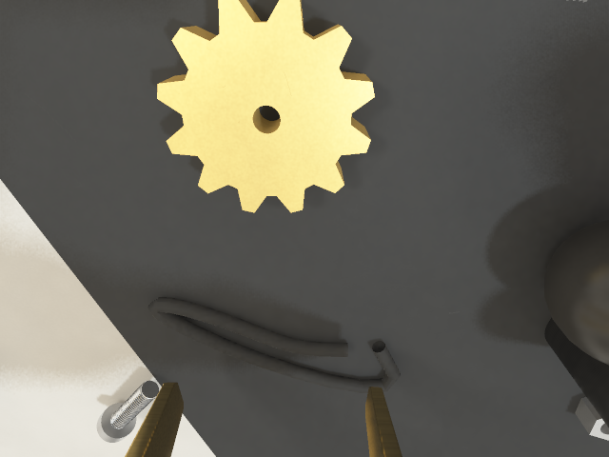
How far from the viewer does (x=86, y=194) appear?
0.361 feet

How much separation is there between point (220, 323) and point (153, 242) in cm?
3.8

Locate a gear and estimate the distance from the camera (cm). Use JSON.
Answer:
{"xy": [275, 80], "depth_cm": 8.1}

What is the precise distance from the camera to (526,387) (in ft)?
0.509

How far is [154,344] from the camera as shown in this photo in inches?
5.69

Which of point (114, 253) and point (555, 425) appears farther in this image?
point (555, 425)

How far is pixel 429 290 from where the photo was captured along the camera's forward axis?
128mm

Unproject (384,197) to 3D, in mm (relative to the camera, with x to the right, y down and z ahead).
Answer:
(25, -9, 109)

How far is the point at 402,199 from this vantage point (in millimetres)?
109

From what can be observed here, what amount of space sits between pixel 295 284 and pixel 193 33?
82 mm

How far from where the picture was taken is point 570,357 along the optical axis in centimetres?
12.2

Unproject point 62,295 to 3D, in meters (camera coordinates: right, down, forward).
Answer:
(-0.090, 0.025, 0.133)

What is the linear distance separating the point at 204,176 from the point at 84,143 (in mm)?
39

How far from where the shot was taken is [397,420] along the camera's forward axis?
0.169 meters

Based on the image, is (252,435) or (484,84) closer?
(484,84)

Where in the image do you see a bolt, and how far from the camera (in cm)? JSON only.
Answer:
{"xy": [119, 420], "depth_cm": 15.4}

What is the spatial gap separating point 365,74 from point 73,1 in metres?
0.071

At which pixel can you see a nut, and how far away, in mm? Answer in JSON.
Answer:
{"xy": [592, 420], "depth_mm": 152}

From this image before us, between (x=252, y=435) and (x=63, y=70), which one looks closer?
(x=63, y=70)

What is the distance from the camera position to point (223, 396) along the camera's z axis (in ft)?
0.531
